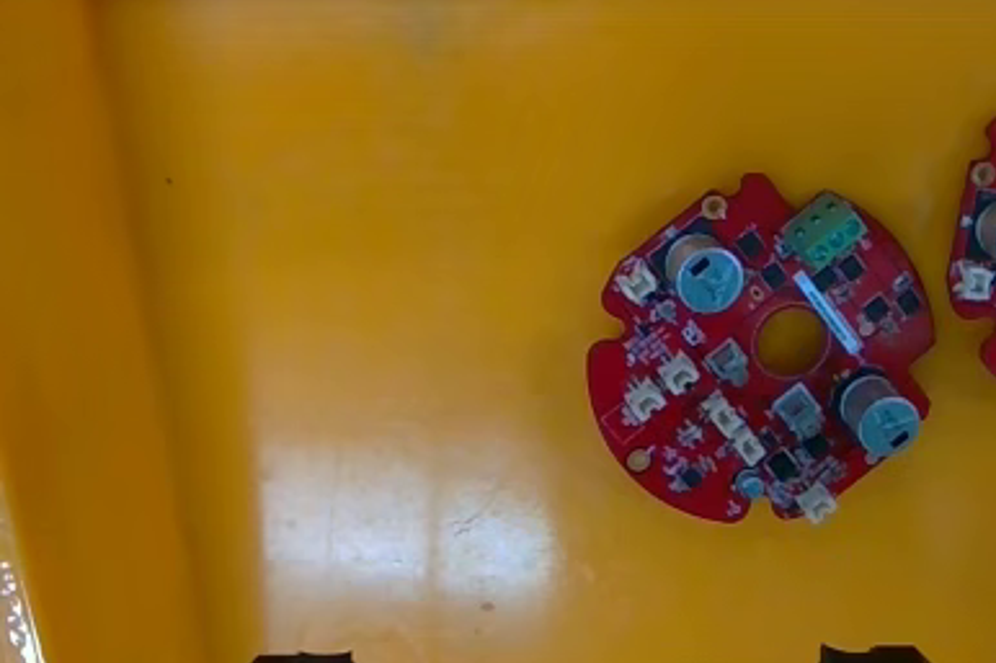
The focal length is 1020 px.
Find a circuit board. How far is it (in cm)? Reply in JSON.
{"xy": [690, 398], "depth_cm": 26.4}
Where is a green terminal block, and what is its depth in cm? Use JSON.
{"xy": [824, 233], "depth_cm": 25.2}
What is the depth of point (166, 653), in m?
0.28
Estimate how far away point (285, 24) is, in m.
0.24
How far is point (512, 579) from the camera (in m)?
0.30
